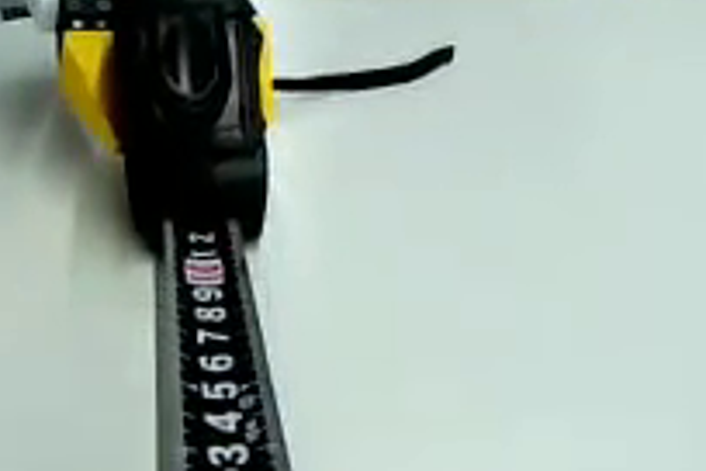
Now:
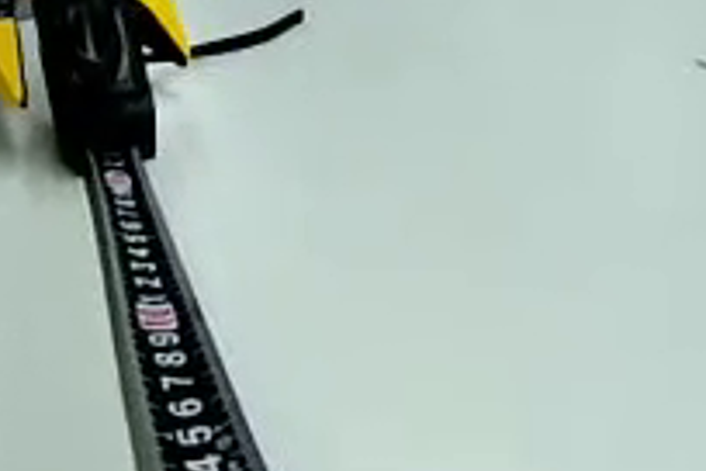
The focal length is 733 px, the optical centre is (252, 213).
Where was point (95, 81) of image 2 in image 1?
[186, 123]
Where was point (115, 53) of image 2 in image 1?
[220, 87]
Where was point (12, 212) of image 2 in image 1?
[55, 289]
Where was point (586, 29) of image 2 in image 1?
out of view
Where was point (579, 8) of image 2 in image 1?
out of view
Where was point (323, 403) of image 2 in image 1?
out of view
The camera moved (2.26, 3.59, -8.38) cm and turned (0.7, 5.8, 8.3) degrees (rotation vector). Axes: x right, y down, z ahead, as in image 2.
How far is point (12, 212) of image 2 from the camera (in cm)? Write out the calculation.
Match in image 1: (55, 289)
Lens distortion: too large to triangulate
Depth by eye ~ 29.4 cm
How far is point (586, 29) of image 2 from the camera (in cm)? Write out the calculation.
Match in image 1: out of view, so can't triangulate
Depth by eye ~ 42.3 cm
